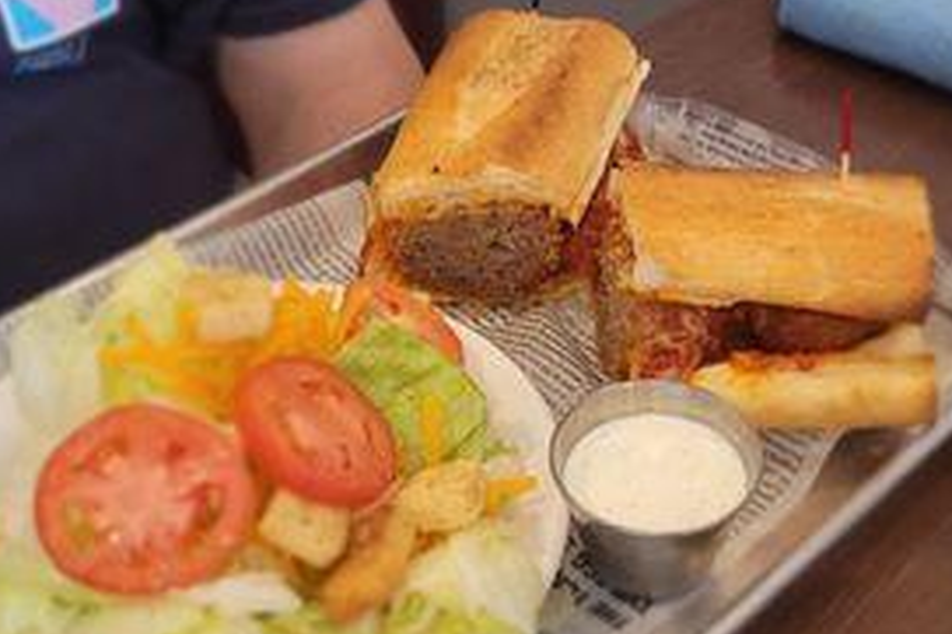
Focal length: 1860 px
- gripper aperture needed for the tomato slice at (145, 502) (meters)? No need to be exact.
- About 0.07 m
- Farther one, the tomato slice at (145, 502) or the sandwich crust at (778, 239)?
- The sandwich crust
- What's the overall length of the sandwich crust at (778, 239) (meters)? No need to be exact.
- About 0.12 m
